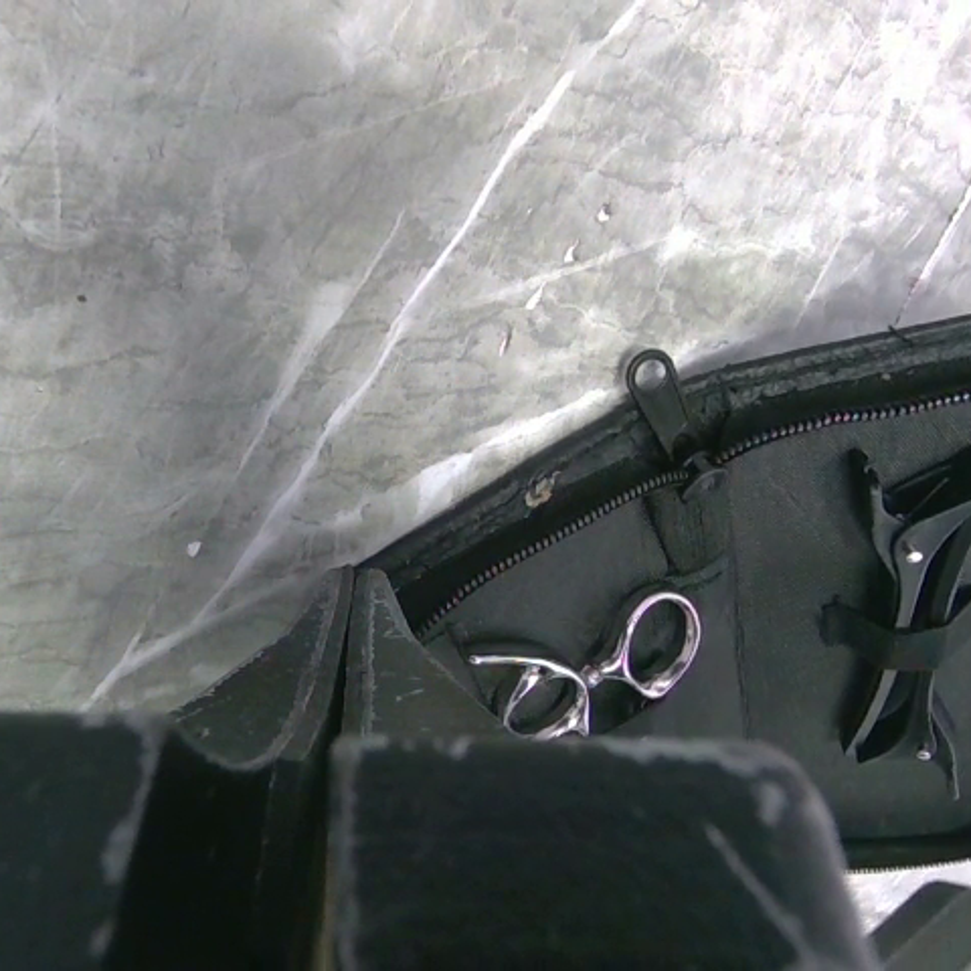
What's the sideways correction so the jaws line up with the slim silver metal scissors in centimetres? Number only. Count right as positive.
+6.3
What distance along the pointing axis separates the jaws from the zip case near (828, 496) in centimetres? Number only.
4.5
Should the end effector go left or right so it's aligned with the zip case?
right
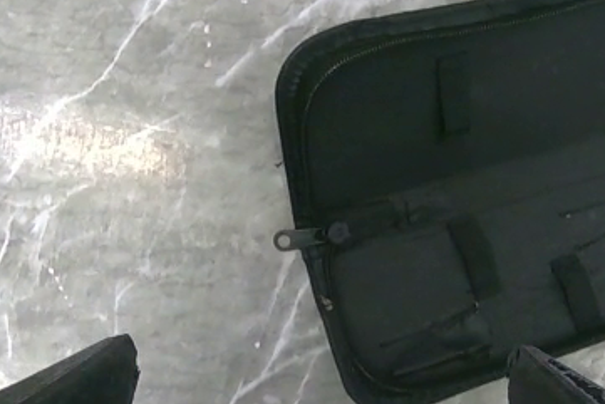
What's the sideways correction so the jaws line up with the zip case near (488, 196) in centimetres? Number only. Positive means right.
+7.9
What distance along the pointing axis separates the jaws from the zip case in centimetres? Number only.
17.4
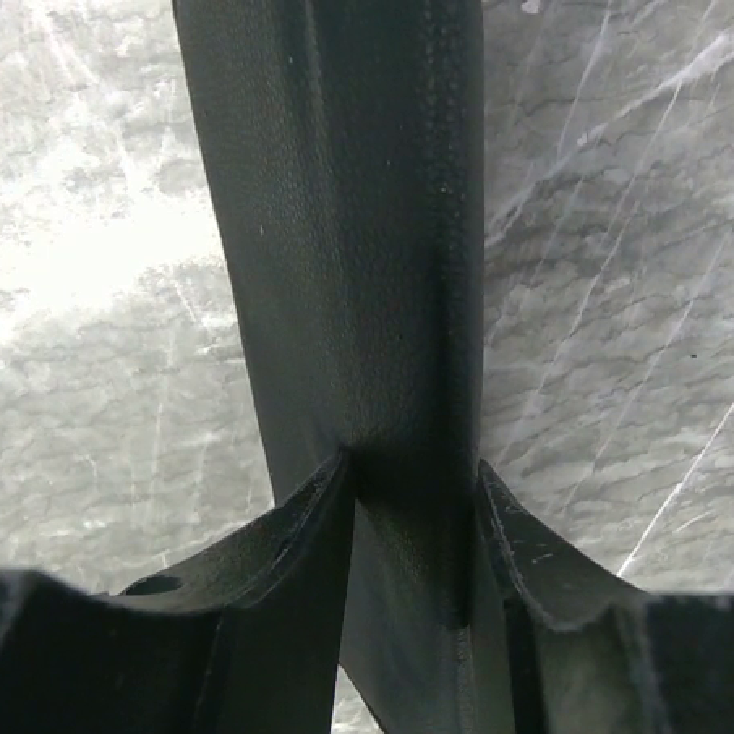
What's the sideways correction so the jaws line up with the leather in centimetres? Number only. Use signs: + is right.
-1.3
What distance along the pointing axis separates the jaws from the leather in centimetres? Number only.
3.1
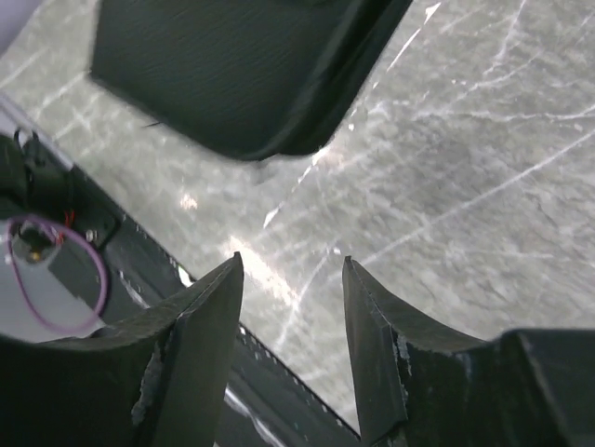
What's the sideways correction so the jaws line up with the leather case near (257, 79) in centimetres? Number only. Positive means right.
-1.2
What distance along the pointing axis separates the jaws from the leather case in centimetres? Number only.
4.2
